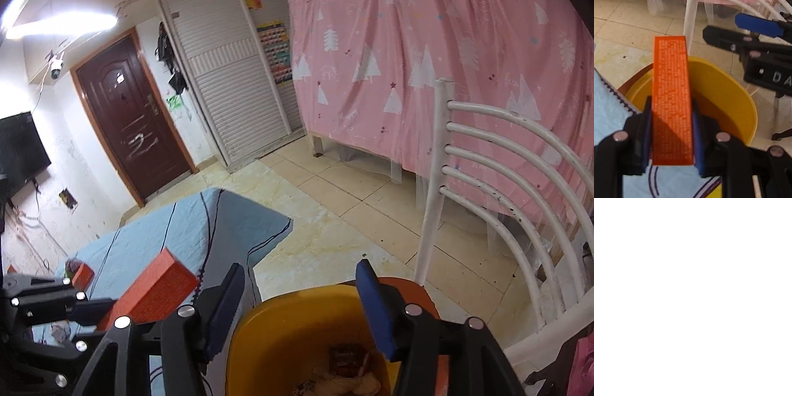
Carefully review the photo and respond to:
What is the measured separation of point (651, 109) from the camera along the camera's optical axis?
0.340ft

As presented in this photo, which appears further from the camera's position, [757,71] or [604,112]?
[604,112]

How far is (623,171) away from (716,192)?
12.3 centimetres

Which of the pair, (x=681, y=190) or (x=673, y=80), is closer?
(x=673, y=80)

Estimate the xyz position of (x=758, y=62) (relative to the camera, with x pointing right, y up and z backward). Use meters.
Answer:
(0.040, 0.020, -0.100)

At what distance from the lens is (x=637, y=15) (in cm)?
122.5

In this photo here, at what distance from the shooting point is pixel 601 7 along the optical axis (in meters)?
1.215

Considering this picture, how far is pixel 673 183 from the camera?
0.158 m

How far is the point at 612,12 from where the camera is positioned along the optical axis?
120.6 centimetres

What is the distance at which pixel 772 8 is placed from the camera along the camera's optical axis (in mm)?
347

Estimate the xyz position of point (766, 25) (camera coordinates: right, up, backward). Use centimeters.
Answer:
(8.4, 7.7, -17.3)

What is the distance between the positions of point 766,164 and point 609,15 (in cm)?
148.2

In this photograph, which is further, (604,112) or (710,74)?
(710,74)

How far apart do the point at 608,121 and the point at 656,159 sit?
102 millimetres

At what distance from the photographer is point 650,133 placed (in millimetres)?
94

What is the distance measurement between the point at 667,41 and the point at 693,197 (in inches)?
5.65

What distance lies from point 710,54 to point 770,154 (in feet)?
3.755

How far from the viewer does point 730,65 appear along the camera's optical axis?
1.154 metres

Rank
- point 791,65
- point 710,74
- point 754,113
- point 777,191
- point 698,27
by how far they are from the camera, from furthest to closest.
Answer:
point 698,27, point 710,74, point 754,113, point 791,65, point 777,191

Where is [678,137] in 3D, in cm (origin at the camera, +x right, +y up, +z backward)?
(-0.8, -2.2, -10.1)

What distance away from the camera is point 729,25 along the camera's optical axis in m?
1.286

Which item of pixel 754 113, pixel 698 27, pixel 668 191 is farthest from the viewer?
pixel 698 27

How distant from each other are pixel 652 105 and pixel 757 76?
2.64 inches
